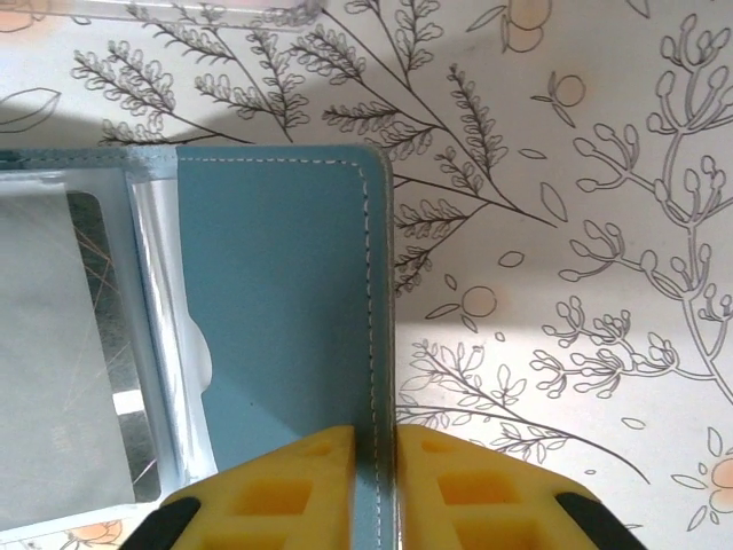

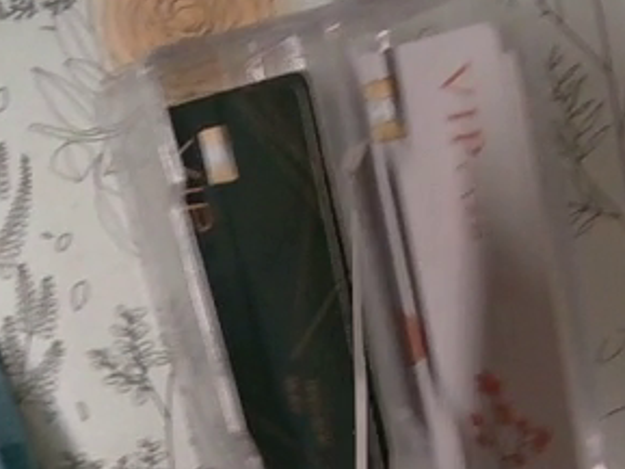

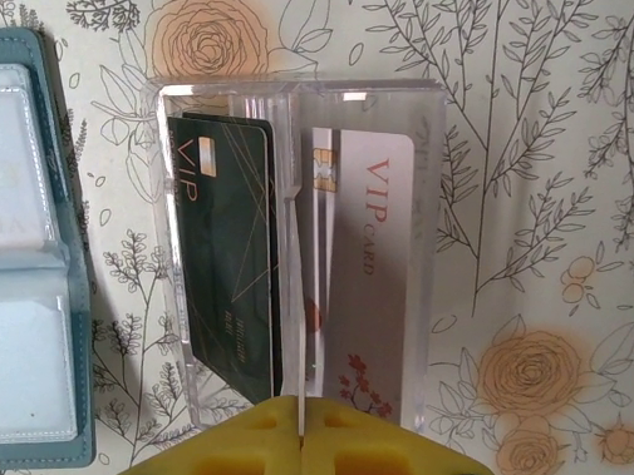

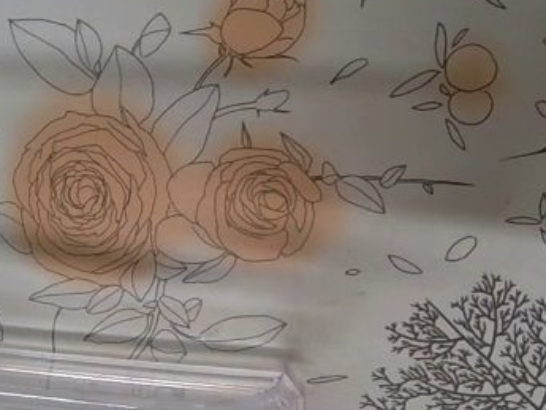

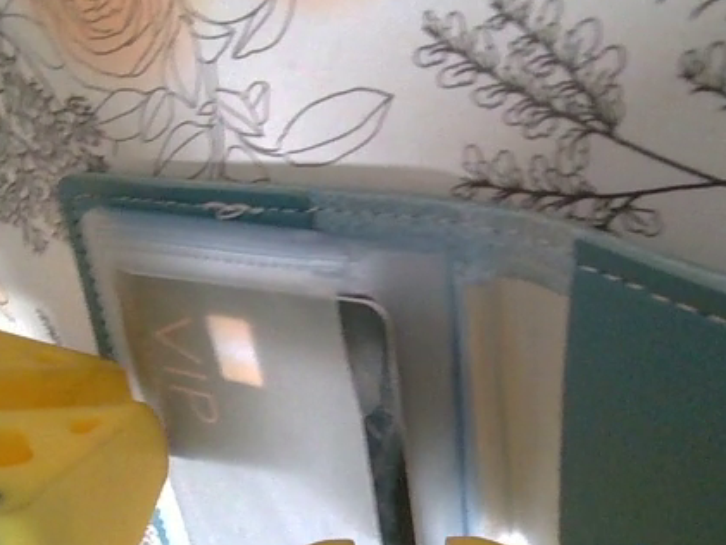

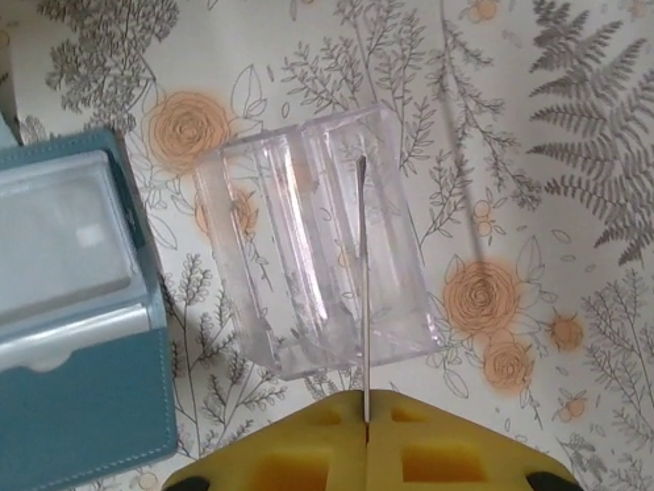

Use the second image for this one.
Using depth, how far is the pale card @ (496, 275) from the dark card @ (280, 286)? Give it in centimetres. ~4.4cm
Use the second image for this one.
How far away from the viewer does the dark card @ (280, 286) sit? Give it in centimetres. ~17.1cm
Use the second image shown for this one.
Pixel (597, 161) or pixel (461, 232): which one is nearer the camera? Pixel (461, 232)
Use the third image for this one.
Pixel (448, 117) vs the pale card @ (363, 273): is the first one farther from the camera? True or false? True
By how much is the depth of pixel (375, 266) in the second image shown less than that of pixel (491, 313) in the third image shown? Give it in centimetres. 3.1cm
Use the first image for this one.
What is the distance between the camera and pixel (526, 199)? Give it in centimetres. ~11.0cm
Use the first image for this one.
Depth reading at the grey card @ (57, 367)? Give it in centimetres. ~11.8cm
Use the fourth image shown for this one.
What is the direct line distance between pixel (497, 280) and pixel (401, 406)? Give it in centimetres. ~3.6cm
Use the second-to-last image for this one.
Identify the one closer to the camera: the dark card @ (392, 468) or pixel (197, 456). The dark card @ (392, 468)
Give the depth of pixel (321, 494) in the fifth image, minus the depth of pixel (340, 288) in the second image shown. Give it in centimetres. -5.7cm
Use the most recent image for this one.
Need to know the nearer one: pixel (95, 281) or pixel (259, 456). Pixel (259, 456)
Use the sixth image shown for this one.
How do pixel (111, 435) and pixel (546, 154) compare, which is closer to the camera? Pixel (111, 435)
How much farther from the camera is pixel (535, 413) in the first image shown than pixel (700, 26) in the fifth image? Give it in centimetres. 6.3cm
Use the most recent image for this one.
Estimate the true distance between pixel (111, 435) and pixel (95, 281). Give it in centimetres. ~6.8cm
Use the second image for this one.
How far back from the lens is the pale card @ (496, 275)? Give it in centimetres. ~15.4cm
